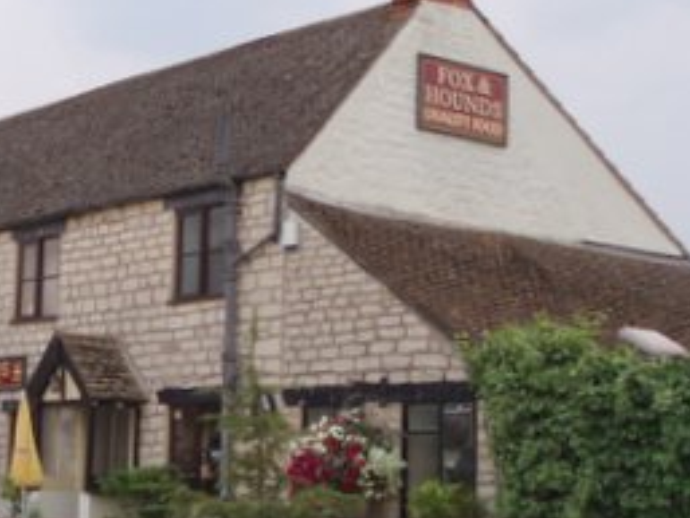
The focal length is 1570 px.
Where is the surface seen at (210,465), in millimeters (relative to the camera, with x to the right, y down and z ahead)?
(-1808, 2786, 21108)

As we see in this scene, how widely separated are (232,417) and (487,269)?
695 cm

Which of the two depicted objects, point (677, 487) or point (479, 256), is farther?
point (479, 256)

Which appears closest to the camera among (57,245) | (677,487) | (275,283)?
(677,487)

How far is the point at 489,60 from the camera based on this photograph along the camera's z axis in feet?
77.8

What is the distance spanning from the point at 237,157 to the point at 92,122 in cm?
632

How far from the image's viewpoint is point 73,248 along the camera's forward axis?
24.3 metres

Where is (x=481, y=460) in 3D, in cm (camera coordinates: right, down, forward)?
(147, 217, 1707)

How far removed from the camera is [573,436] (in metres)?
15.4

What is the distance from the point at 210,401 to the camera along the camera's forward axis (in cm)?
2097

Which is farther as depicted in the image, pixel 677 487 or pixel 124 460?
pixel 124 460

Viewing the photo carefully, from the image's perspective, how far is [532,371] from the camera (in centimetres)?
1604

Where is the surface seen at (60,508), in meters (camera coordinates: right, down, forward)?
(-4.20, 3.69, 22.95)

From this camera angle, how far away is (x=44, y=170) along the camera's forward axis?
26629 mm

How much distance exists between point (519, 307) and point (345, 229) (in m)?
2.44

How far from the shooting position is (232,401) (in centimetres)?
1631

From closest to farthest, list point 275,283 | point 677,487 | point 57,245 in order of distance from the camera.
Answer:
point 677,487
point 275,283
point 57,245

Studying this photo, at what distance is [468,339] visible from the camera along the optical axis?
17467mm

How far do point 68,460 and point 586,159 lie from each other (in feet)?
30.3

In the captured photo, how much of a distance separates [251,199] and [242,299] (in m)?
1.34

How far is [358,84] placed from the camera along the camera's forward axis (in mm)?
21532

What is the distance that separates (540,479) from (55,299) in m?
11.3

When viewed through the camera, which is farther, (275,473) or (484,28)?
(484,28)
